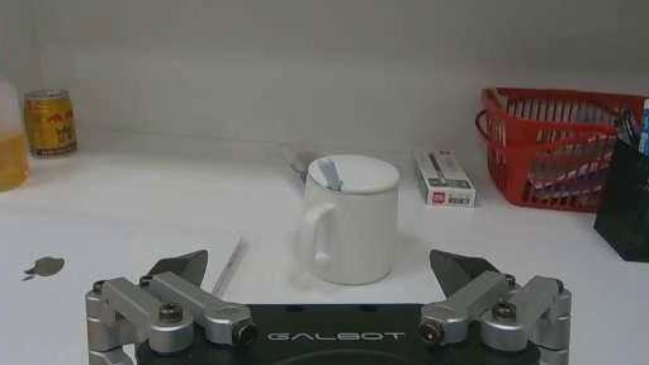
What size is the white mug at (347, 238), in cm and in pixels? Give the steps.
True span ≈ 12.0 cm
Edge pixels: (343, 284), (356, 155)
Apparent span = √((356 - 343)² + (284 - 155)²) = 130 px
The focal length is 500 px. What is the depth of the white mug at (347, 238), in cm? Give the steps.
Depth = focal length · true span / apparent span = 500 · 12.0 / 130 = 46.2 cm
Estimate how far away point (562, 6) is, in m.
0.69
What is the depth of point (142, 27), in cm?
78.8
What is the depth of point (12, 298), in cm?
40.5
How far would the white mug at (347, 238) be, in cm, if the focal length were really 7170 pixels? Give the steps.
Depth = focal length · true span / apparent span = 7170 · 12.0 / 130 = 661.8 cm
